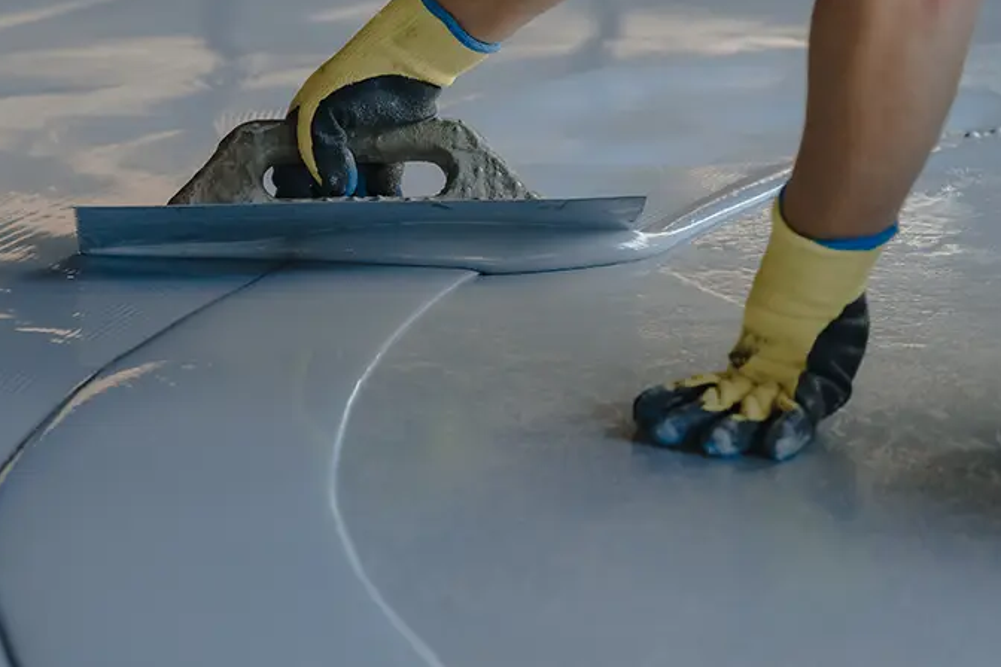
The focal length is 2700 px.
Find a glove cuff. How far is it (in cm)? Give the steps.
Position in the image: (407, 45)
Edge pixels: (323, 66), (492, 45)
Apparent size = √((492 - 323)² + (66 - 45)²) = 170 px
True size ≈ 15.0 cm
Depth = focal length × true size / apparent size = 2700 × 15.0 / 170 = 238.2 cm
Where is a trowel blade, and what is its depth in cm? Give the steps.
Position in the image: (332, 218)
Edge pixels: (81, 228), (644, 207)
Apparent size = √((644 - 81)² + (228 - 207)²) = 563 px
True size ≈ 49.5 cm
Depth = focal length × true size / apparent size = 2700 × 49.5 / 563 = 237.4 cm
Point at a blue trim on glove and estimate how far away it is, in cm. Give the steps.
Position in the image: (843, 243)
Edge pixels: (775, 209), (885, 244)
Apparent size = √((885 - 775)² + (244 - 209)²) = 115 px
True size ≈ 8.2 cm
Depth = focal length × true size / apparent size = 2700 × 8.2 / 115 = 192.5 cm
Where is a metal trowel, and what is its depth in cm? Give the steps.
Position in the image: (283, 227)
Edge pixels: (75, 216), (644, 200)
Apparent size = √((644 - 75)² + (216 - 200)²) = 569 px
True size ≈ 50.3 cm
Depth = focal length × true size / apparent size = 2700 × 50.3 / 569 = 238.7 cm
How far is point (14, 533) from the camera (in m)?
1.845
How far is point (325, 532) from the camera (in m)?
1.853
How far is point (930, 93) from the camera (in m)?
1.884
